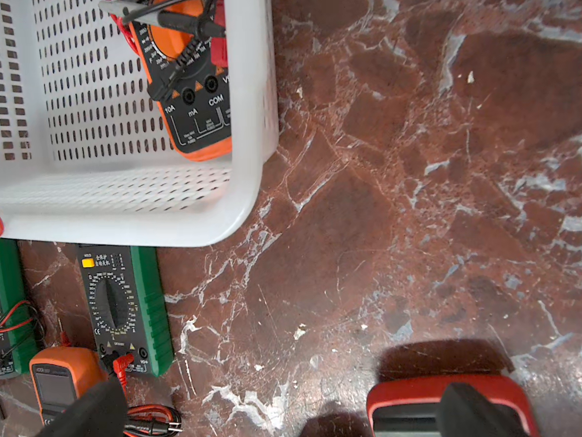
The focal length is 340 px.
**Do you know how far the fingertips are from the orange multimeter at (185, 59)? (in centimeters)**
18.6

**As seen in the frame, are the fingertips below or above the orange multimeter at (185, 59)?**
below

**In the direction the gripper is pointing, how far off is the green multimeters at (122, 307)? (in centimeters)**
16.9

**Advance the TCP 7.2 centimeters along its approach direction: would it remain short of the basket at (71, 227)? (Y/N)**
Y

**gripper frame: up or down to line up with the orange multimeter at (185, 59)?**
up

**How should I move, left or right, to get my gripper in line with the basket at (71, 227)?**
left

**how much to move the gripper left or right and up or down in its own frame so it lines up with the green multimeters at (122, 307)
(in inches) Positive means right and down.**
-5.6, 4.9

